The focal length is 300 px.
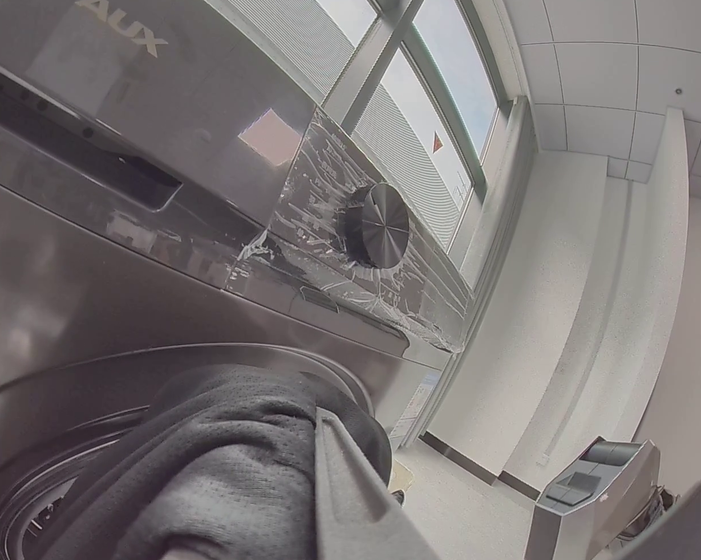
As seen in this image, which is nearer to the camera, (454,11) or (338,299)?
(338,299)

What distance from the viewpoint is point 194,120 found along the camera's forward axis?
104 mm

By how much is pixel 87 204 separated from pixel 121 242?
2.2 cm

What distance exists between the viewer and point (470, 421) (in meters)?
2.103

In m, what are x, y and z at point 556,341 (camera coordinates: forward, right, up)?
(1.979, 1.519, -0.461)

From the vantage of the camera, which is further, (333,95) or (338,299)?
(333,95)

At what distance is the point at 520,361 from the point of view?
2.065m

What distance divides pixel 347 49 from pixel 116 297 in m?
1.356

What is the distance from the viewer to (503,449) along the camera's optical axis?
1.920m

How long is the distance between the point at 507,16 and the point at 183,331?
8.049 feet

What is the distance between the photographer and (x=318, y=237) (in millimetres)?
172

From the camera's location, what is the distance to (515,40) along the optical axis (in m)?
1.565

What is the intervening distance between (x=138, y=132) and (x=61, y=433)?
168mm

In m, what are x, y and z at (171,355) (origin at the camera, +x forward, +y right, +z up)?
(0.138, -0.094, -0.043)

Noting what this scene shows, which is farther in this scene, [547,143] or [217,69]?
[547,143]

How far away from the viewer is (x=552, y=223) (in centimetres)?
222.3

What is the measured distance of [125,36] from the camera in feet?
0.235
